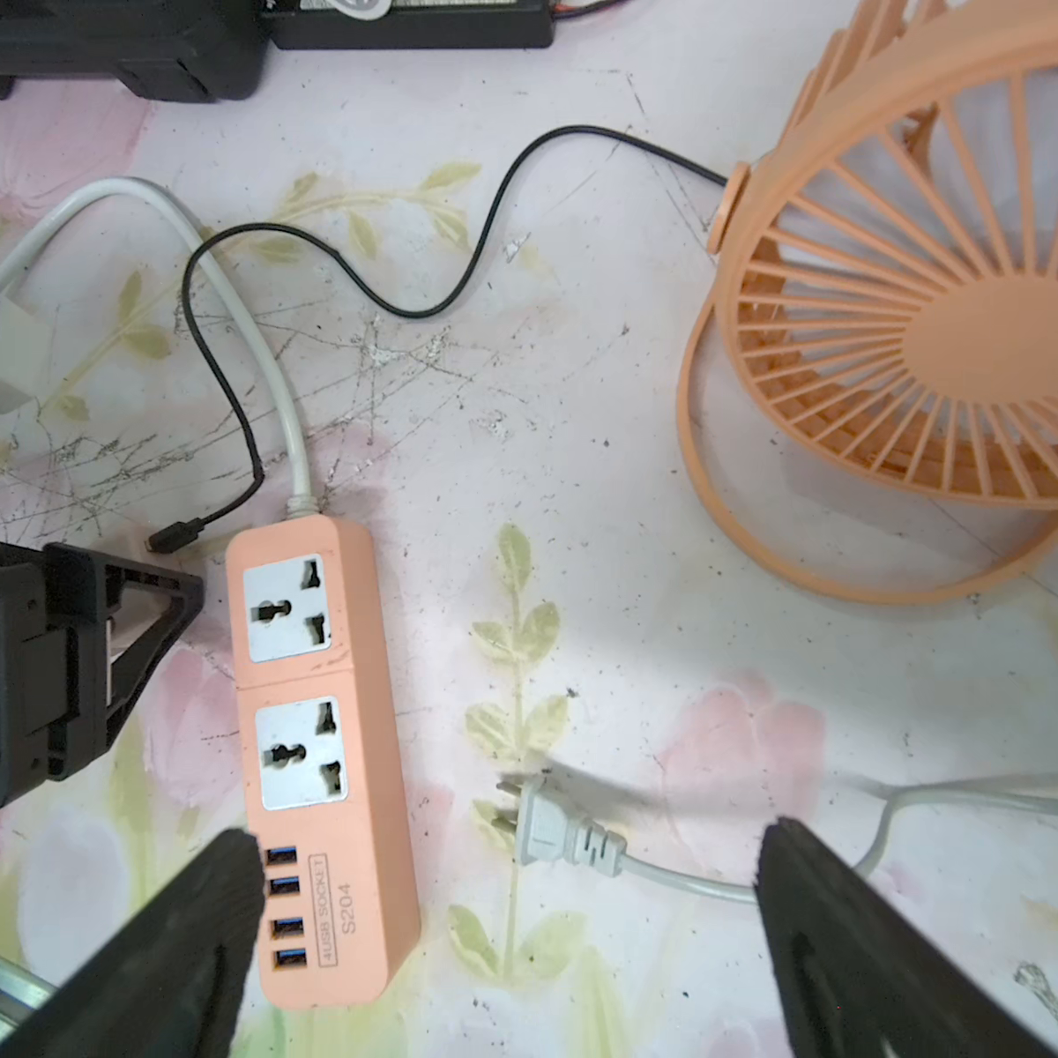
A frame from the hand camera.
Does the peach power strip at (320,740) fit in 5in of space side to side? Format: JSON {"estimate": true}
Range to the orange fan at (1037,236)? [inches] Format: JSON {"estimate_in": 4.6}
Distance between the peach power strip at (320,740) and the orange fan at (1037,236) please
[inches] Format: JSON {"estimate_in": 9.3}
